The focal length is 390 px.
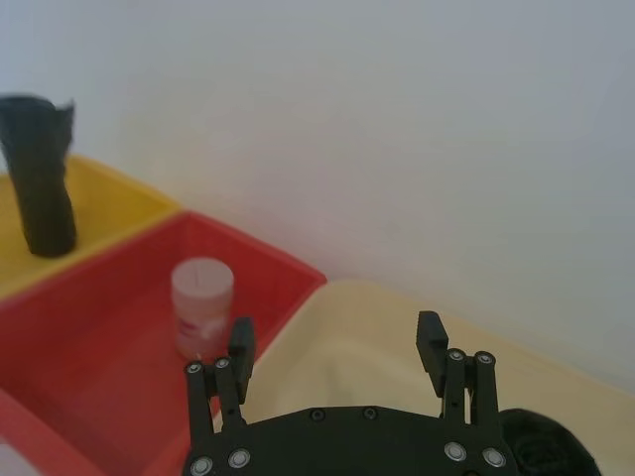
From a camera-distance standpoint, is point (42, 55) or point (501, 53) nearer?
point (501, 53)

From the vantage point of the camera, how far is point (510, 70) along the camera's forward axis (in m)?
0.29

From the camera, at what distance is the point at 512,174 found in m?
0.33

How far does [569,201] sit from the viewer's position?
318 mm

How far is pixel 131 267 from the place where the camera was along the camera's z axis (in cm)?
36.8

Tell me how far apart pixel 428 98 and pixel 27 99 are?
0.34 m

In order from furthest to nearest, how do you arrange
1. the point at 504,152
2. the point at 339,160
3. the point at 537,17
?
the point at 339,160, the point at 504,152, the point at 537,17

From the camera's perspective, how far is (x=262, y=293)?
0.40 metres

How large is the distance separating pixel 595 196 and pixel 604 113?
0.213 ft

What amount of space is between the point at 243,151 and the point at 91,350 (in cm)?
25.2

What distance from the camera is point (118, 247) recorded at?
0.35m

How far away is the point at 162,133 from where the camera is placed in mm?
487

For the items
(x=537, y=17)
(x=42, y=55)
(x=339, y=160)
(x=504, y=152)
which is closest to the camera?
(x=537, y=17)

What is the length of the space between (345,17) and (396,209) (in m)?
0.18

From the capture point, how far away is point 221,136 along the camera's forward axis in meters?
0.45

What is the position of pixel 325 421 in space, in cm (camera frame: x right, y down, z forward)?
(0.2, 5.2, 10.9)

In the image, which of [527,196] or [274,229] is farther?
[274,229]

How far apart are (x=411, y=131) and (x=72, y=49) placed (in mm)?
439

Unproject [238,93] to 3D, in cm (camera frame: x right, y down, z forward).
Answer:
(-8.7, -15.5, 41.7)

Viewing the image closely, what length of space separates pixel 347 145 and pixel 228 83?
14.9 cm

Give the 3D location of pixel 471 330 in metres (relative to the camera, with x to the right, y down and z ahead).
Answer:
(0.134, 0.081, 0.341)

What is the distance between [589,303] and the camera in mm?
347

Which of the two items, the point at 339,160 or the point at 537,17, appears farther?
the point at 339,160
